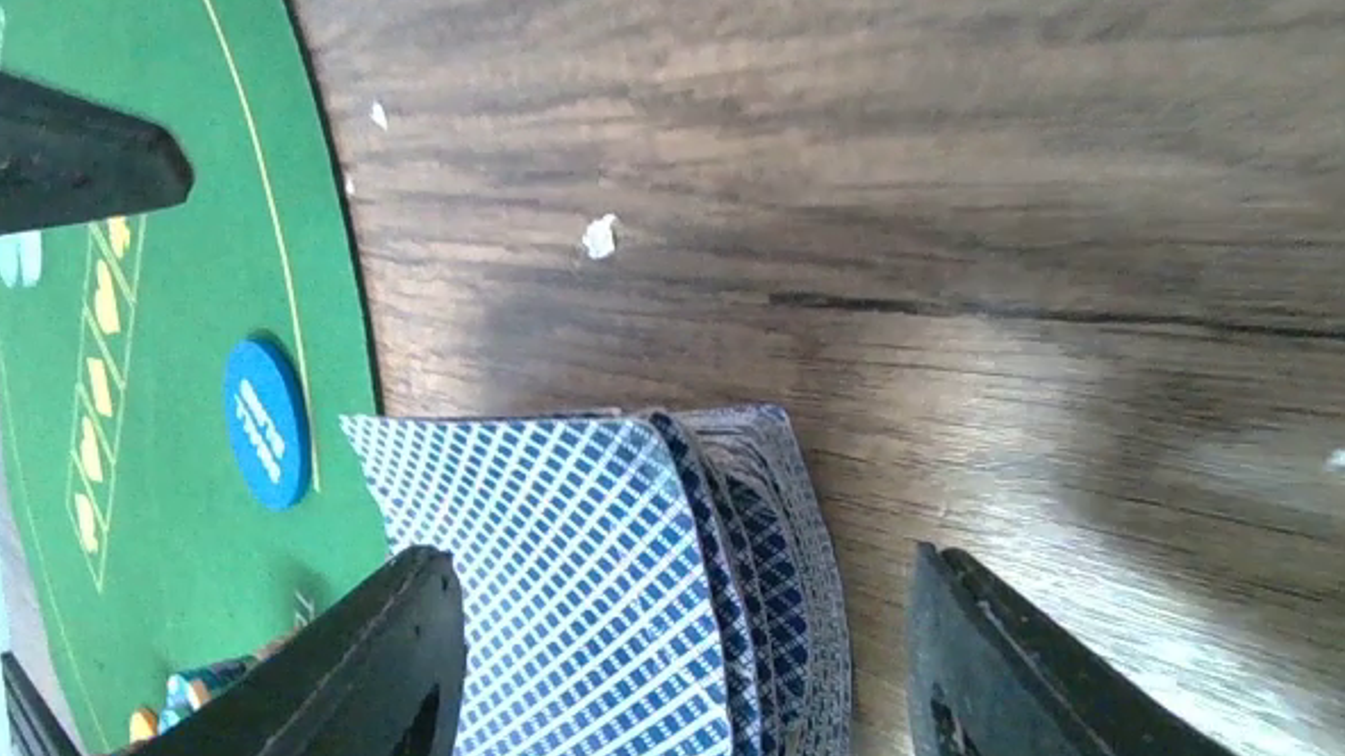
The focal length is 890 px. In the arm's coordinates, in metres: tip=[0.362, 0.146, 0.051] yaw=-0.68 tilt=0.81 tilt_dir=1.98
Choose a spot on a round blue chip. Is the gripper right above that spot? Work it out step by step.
Round blue chip: pixel (262, 392)
Where the gripper would land: (751, 569)
Offset right in the picture ≈ -0.190 m
Offset up in the picture ≈ -0.012 m, ignoring height (the point only appears above the landing spot because of the viewpoint)
Picture right, in the arm's axes = (cos(yaw), sin(yaw)) = (cos(-0.68), sin(-0.68)) = (0.778, -0.629)
Picture up, in the arm's axes = (-sin(yaw), cos(yaw)) = (0.629, 0.778)
Move = offset right × picture right + offset up × picture up = -0.190 × (0.778, -0.629) + (-0.012) × (0.629, 0.778) = (-0.155, 0.110) m
Goal = tip + move = (0.362, 0.146) + (-0.155, 0.110) = (0.207, 0.256) m
Length of the move = √((-0.155)² + 0.110²) = 0.190 m
Lined up (within 0.02 m)? 0.190 ≥ 0.02, so no
